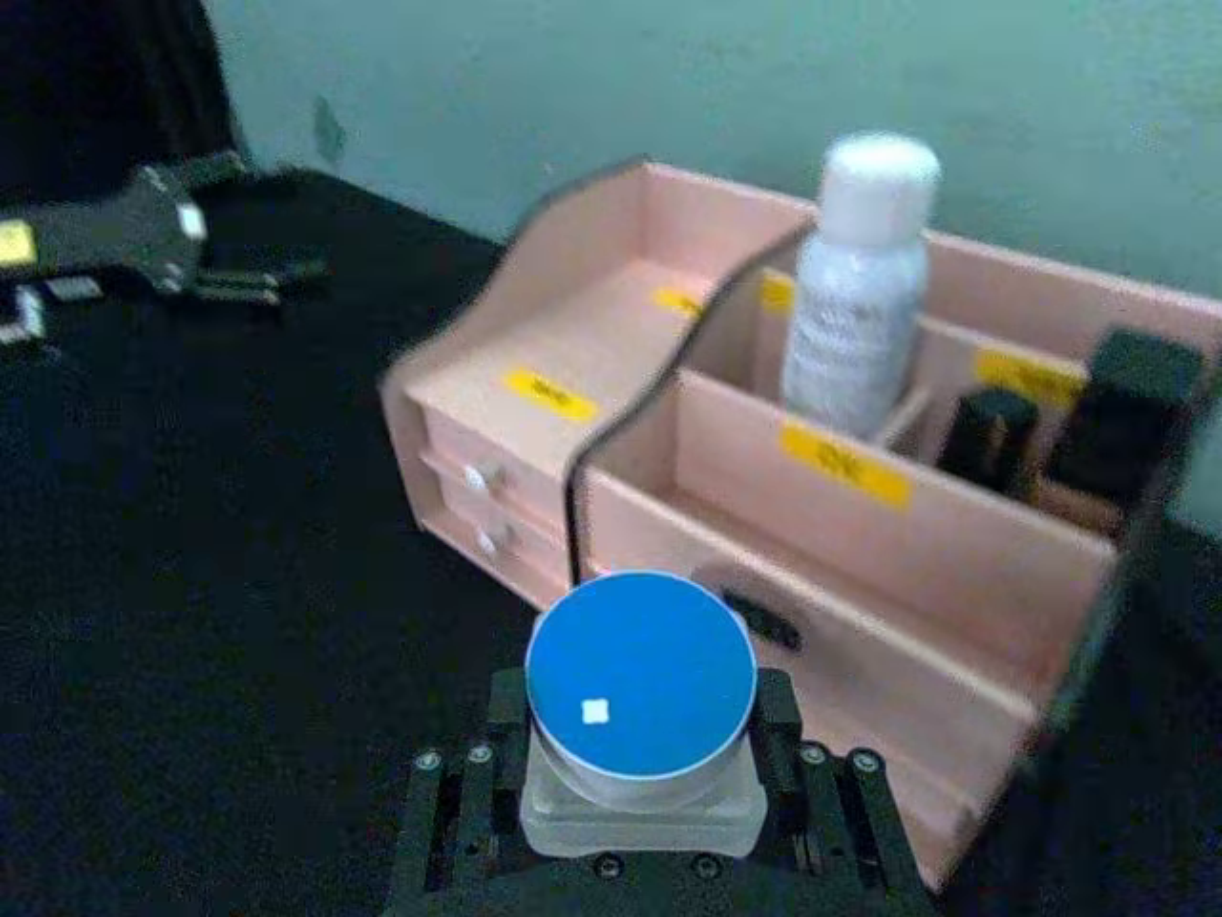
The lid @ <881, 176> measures 35 mm across.
